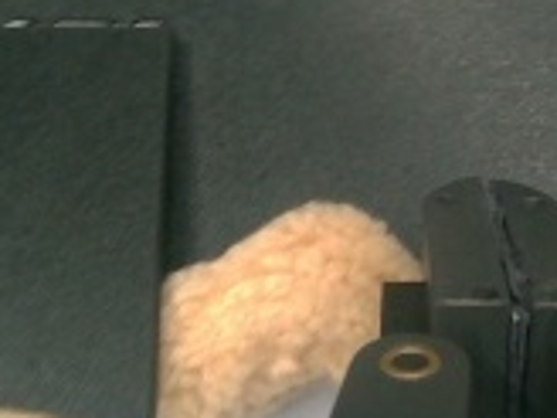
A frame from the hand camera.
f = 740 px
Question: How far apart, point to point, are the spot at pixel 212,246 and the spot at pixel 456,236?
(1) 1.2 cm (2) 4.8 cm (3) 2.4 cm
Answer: 2

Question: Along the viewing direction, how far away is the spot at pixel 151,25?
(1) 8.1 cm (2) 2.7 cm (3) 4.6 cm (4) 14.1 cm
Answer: 4

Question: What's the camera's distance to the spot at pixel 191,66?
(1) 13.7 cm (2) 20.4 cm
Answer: 1

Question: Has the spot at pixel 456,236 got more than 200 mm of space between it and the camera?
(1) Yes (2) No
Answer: 2

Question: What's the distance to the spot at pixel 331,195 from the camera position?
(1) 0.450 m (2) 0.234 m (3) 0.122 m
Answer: 3

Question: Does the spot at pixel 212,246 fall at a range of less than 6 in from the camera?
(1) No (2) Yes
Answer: 2

